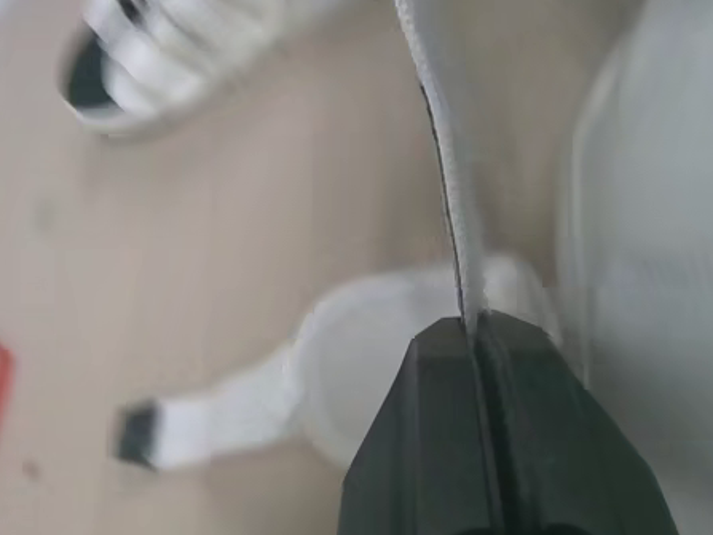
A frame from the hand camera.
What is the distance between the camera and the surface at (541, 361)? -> 71 millimetres
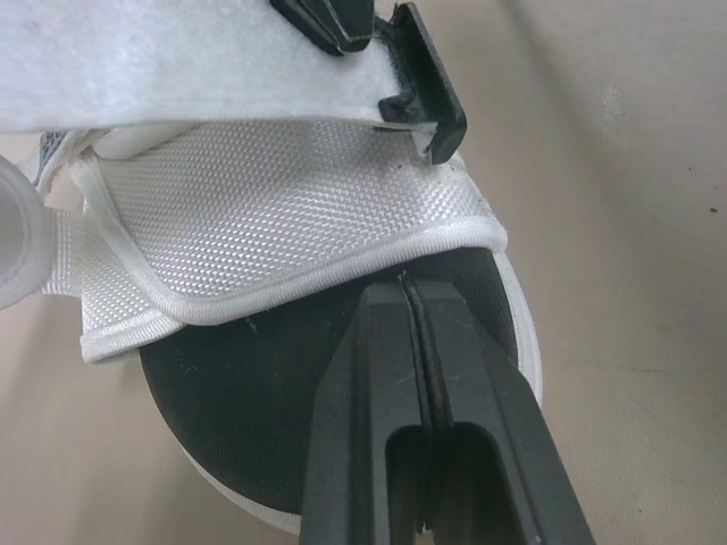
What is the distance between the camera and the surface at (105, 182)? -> 114 millimetres
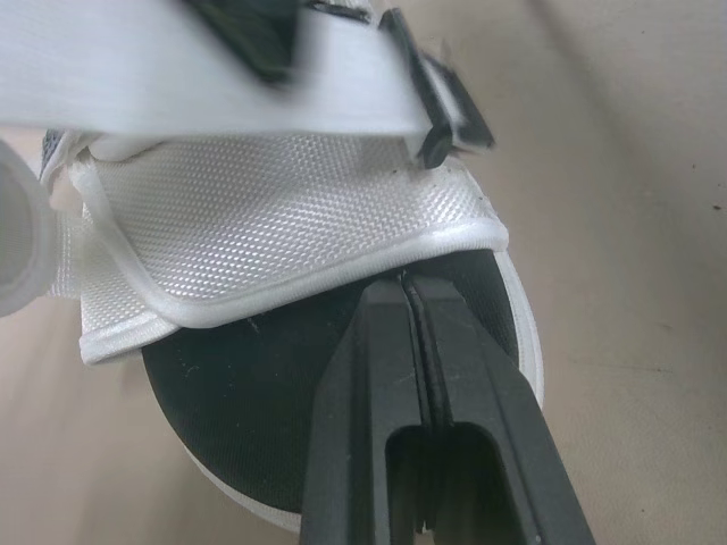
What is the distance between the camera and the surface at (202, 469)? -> 115 millimetres
